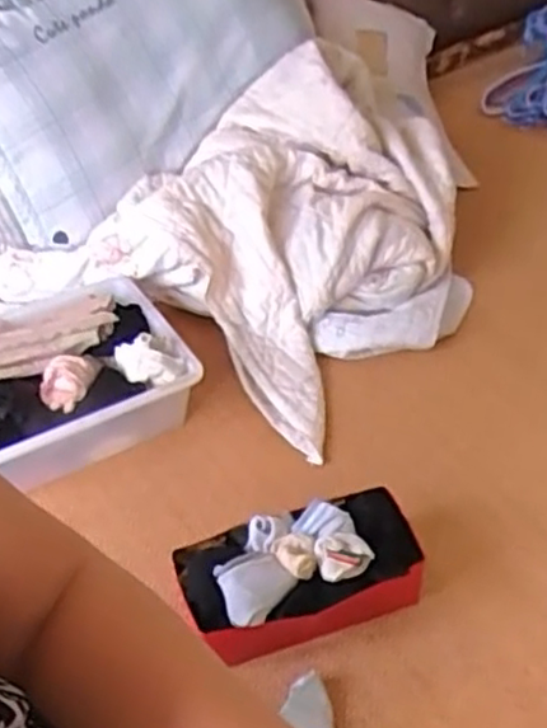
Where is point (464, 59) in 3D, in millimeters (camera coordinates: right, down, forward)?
(422, -663, 1926)

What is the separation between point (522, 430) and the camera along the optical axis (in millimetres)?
1206

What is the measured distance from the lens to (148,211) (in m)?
1.34

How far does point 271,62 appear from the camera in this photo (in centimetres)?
144.4

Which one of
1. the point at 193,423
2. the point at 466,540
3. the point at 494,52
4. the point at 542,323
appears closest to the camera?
the point at 466,540

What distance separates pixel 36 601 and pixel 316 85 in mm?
1121

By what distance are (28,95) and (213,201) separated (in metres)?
0.33

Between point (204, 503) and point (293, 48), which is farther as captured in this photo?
point (293, 48)

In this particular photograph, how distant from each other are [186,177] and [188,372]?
338 mm

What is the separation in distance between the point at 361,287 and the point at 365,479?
0.33 m

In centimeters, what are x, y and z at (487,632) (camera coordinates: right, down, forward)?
(25.9, 32.4, 96.1)

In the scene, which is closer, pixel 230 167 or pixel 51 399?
pixel 51 399

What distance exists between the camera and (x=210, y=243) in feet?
4.27

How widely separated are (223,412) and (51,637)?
85.2cm

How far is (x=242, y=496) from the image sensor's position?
3.765ft

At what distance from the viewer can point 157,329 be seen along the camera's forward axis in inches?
48.05

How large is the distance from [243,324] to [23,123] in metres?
0.46

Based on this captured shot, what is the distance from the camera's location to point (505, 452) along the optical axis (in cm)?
118.1

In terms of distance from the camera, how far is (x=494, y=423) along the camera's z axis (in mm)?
1219

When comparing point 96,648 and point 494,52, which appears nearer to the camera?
point 96,648

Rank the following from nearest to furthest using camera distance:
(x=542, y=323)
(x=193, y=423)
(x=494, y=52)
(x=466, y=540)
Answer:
(x=466, y=540)
(x=193, y=423)
(x=542, y=323)
(x=494, y=52)

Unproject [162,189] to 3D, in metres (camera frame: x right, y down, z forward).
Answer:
(-0.172, -0.263, 1.321)

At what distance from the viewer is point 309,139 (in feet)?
4.49
